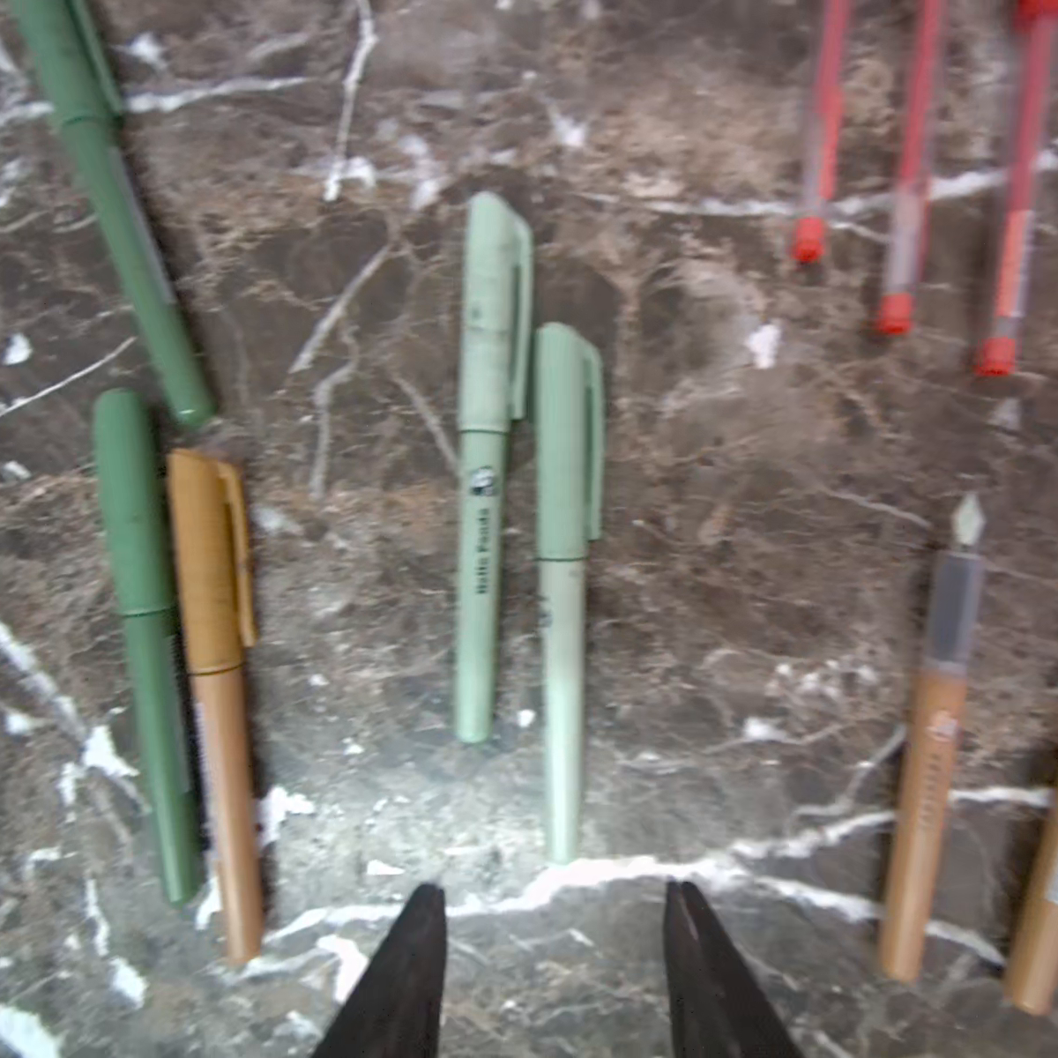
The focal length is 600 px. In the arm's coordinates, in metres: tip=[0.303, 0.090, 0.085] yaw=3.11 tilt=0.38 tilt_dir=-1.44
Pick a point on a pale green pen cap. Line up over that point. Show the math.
Pale green pen cap: at (570, 368)
Where the gripper would land: (560, 704)
Gap right in the image: about 0.003 m
Gap up in the image: about 0.084 m
Image right, in the arm's axes = (cos(yaw), sin(yaw)) = (cos(3.11), sin(3.11)) = (-1.000, 0.032)
Image up, in the arm's axes = (-sin(yaw), cos(yaw)) = (-0.032, -1.000)
Move = gap right * image right + gap up * image up = 0.003 * (-1.000, 0.032) + 0.084 * (-0.032, -1.000) = (-0.006, -0.084) m
New position = tip + move = (0.303, 0.090) + (-0.006, -0.084) = (0.297, 0.006) m
Length of the move = sqrt((-0.006)^2 + (-0.084)^2) = 0.084 m
Lined up to begin with (within 0.02 m)? 0.084 >= 0.02, so no
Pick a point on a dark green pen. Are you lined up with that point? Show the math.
Dark green pen: at (124, 446)
Where the gripper would land: (560, 704)
Gap right in the image: about -0.119 m
Gap up in the image: about 0.066 m
Image right, in the arm's axes = (cos(yaw), sin(yaw)) = (cos(3.11), sin(3.11)) = (-1.000, 0.032)
Image up, in the arm's axes = (-sin(yaw), cos(yaw)) = (-0.032, -1.000)
Move = gap right * image right + gap up * image up = -0.119 * (-1.000, 0.032) + 0.066 * (-0.032, -1.000) = (0.117, -0.070) m
New position = tip + move = (0.303, 0.090) + (0.117, -0.070) = (0.420, 0.020) m
Length of the move = sqrt(0.117^2 + (-0.070)^2) = 0.136 m
Lined up (within 0.02 m)? 0.136 >= 0.02, so no
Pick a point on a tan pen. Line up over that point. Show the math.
Tan pen: at (206, 494)
Where the gripper would land: (560, 704)
Gap right in the image: about -0.097 m
Gap up in the image: about 0.054 m
Image right, in the arm's axes = (cos(yaw), sin(yaw)) = (cos(3.11), sin(3.11)) = (-1.000, 0.032)
Image up, in the arm's axes = (-sin(yaw), cos(yaw)) = (-0.032, -1.000)
Move = gap right * image right + gap up * image up = -0.097 * (-1.000, 0.032) + 0.054 * (-0.032, -1.000) = (0.095, -0.057) m
New position = tip + move = (0.303, 0.090) + (0.095, -0.057) = (0.398, 0.033) m
Length of the move = sqrt(0.095^2 + (-0.057)^2) = 0.111 m
Lined up to begin with (within 0.02 m)? 0.111 >= 0.02, so no
